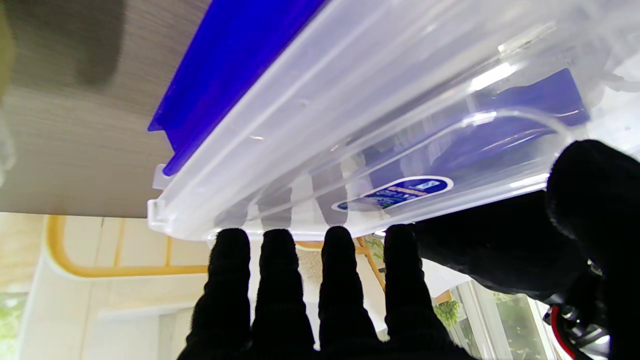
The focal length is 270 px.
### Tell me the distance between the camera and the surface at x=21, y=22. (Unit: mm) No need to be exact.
98 mm.

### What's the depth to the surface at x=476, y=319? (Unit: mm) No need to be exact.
794 mm.

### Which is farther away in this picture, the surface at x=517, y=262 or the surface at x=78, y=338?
The surface at x=78, y=338.

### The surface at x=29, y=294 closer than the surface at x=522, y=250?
No.

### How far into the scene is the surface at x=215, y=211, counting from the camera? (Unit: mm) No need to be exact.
110 mm.

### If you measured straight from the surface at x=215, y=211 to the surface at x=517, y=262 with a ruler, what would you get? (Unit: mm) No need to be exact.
183 mm.

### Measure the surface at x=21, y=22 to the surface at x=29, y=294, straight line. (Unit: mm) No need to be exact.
296 mm.

